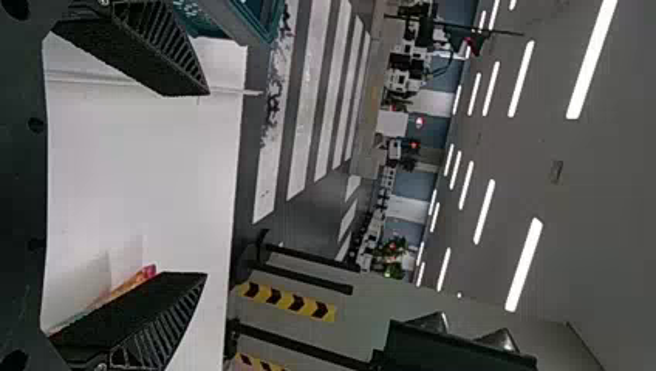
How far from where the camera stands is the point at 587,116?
10.686ft

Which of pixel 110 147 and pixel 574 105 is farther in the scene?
pixel 574 105

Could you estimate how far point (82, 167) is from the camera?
356 mm

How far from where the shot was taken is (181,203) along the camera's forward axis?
53.5cm

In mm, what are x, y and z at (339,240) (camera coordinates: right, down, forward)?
(255, 1268, 7537)

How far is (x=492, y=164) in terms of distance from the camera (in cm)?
634.8

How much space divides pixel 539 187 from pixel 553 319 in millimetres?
1597

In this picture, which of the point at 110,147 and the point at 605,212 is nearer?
the point at 110,147

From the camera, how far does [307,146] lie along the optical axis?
370.0 centimetres

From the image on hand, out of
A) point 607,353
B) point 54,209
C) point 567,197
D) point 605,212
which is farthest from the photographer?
point 567,197

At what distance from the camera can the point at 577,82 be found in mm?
3502

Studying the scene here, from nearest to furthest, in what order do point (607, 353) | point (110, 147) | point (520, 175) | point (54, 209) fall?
point (54, 209) < point (110, 147) < point (607, 353) < point (520, 175)

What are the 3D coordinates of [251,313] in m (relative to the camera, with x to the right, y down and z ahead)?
(-0.618, 1.043, 2.695)

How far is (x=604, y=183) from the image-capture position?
275.4cm

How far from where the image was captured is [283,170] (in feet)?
10.322

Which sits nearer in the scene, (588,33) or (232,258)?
(232,258)

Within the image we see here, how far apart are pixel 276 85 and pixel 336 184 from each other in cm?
341.2

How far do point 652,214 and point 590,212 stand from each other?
704 millimetres

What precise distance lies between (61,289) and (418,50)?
32.684 ft

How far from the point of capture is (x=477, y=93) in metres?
9.489

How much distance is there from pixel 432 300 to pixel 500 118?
4990mm

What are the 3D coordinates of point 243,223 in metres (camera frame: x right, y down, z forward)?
(-0.641, 0.300, 2.548)

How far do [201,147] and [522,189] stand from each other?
494.5 cm
